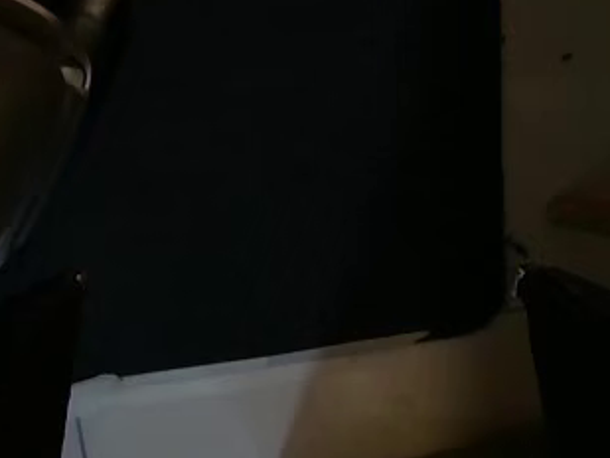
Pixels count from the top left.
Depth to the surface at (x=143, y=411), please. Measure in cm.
71 centimetres.
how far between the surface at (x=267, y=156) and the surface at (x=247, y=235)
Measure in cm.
7 centimetres.
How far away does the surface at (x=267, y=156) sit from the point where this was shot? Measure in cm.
65 centimetres.
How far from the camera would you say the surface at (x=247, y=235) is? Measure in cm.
67 centimetres.
